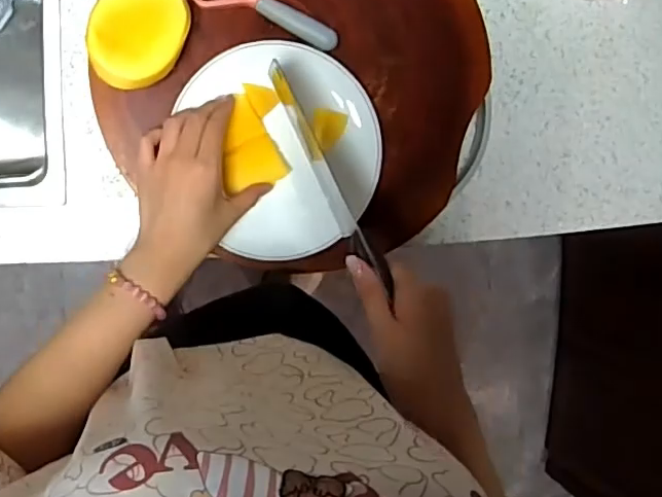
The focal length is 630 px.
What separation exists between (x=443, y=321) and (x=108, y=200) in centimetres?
35.1

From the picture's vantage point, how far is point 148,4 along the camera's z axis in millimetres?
483

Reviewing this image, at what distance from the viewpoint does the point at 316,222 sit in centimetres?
58.3

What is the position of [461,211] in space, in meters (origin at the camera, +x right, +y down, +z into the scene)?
(0.145, -0.037, 0.688)

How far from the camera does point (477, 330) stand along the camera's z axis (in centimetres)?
154.5

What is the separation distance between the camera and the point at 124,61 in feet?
1.618

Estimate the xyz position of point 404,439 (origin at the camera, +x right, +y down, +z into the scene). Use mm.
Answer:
(45, 105, 339)

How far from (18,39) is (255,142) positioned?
41.6 cm

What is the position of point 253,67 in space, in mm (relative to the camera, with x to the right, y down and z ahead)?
(-68, -166, 566)

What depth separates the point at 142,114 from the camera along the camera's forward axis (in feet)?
1.815

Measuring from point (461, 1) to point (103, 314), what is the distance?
0.463 m

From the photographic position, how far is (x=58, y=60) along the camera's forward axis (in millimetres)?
571

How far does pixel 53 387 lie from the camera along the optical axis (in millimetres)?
407

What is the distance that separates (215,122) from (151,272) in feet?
0.450

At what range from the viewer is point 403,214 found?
61.4 centimetres

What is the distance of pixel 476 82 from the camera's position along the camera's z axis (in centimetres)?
63.3
